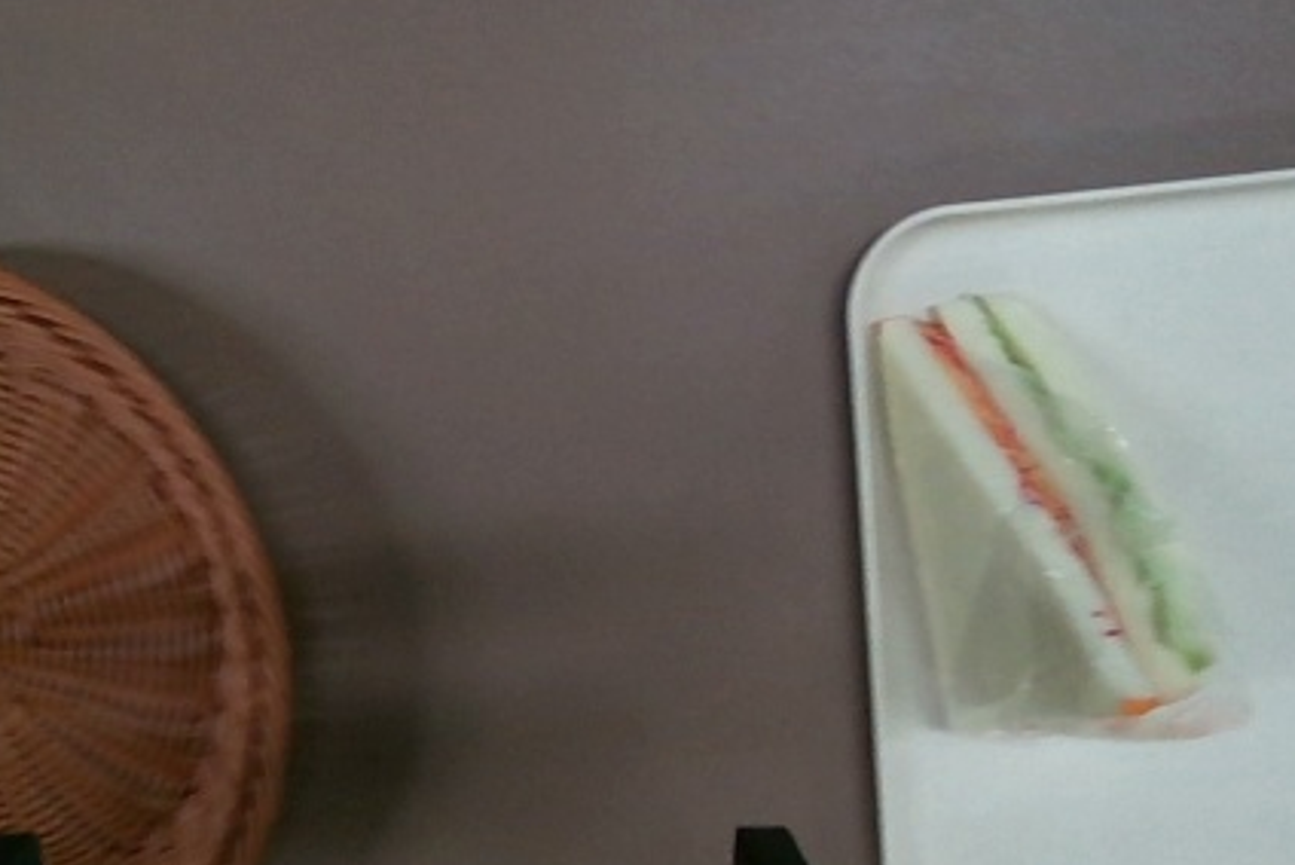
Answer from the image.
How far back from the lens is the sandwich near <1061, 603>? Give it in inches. 15.7 in.
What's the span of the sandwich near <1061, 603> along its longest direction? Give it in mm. 148 mm.
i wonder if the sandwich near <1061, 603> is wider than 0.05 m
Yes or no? Yes.
